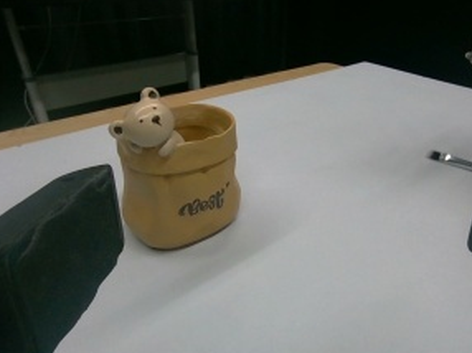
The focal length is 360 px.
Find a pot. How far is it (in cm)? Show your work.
Pixel: (177, 182)
Endpoints: (122, 171), (234, 162)
Apparent size = √((234 − 122)² + (171 − 162)²) = 112 px
Physical size ≈ 7.2 cm
Distance from the camera = focal length × physical size ÷ apparent size = 360 × 7.2 ÷ 112 = 23.1 cm
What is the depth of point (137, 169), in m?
0.217
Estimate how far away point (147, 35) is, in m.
1.960
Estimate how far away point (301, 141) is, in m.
0.403
